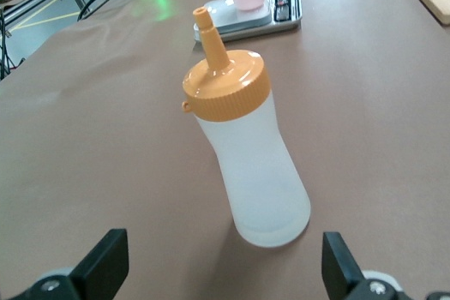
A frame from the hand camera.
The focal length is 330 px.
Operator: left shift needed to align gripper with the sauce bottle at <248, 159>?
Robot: No.
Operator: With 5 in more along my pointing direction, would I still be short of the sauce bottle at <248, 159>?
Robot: No.
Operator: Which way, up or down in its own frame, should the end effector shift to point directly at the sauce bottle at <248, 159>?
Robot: Up.
